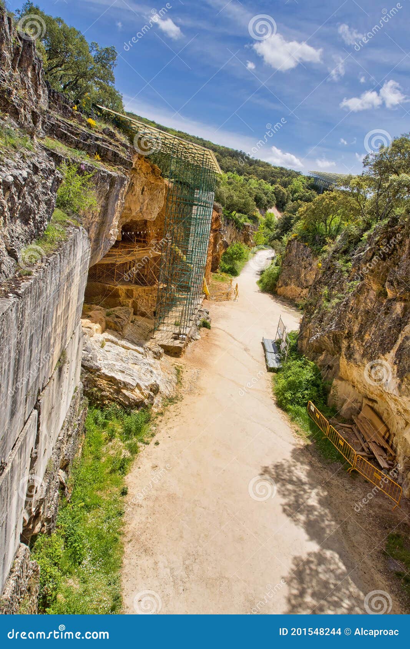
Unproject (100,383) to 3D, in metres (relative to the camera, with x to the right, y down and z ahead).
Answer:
(-3.20, 1.81, 9.92)

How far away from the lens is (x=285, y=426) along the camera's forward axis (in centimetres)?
1143

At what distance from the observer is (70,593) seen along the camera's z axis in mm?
5371

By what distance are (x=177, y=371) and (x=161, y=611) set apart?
8.51 meters

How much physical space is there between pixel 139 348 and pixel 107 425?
13.2 ft

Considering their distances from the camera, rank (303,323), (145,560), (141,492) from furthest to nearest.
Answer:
(303,323), (141,492), (145,560)

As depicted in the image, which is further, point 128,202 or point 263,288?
point 263,288

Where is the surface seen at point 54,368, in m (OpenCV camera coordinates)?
(-2.63, 0.77, 5.66)

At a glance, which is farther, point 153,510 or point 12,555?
point 153,510

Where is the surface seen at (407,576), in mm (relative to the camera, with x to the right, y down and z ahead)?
(4193, 5221, 6691)

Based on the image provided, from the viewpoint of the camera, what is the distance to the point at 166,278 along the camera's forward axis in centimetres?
1834

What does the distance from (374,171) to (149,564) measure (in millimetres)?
19531

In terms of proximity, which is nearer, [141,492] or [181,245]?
[141,492]

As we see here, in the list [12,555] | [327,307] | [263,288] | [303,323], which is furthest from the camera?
[263,288]

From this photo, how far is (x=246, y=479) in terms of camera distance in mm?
8789

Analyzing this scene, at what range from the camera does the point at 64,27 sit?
52.8ft

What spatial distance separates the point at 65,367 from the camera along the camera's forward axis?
658 cm

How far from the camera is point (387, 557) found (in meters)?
7.05

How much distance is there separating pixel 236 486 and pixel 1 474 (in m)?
6.45

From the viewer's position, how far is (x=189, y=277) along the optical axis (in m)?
19.1

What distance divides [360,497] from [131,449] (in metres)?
6.27

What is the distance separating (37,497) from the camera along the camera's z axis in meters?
5.05

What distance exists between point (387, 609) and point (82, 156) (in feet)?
39.5
